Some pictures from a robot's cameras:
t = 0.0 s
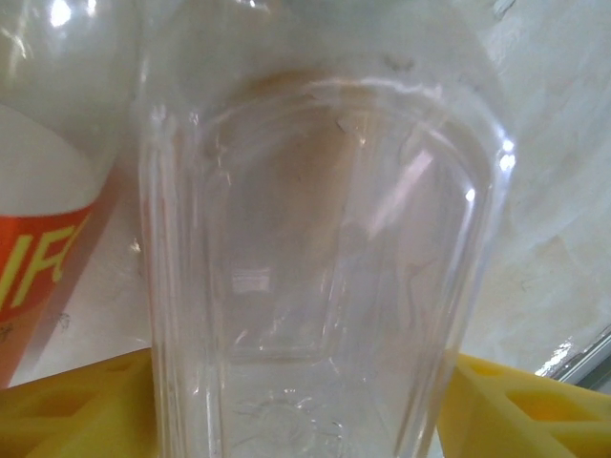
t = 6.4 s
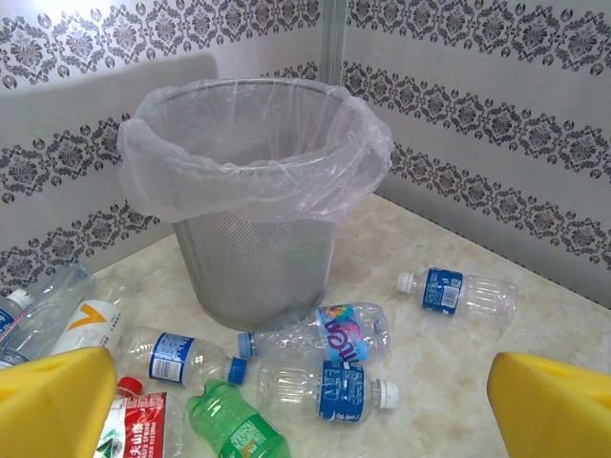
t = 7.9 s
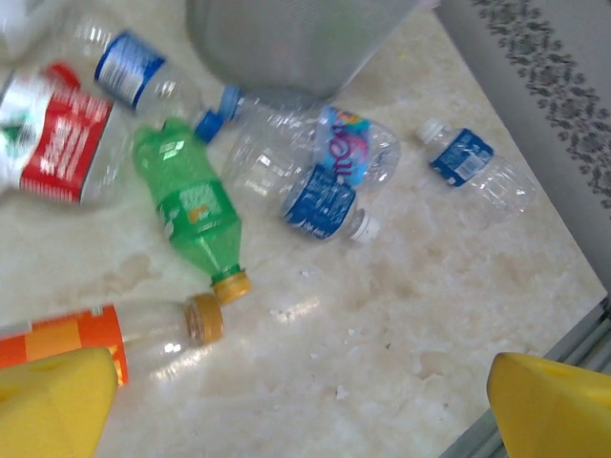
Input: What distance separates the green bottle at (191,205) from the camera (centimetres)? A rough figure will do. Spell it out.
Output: twenty-nine centimetres
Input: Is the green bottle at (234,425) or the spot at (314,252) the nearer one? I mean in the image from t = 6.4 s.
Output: the green bottle at (234,425)
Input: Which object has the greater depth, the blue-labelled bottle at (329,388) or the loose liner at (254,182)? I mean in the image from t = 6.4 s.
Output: the blue-labelled bottle
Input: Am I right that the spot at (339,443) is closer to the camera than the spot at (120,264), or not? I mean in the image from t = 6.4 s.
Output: yes
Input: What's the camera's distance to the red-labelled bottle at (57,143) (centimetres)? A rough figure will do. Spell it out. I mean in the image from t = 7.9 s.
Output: twenty-seven centimetres
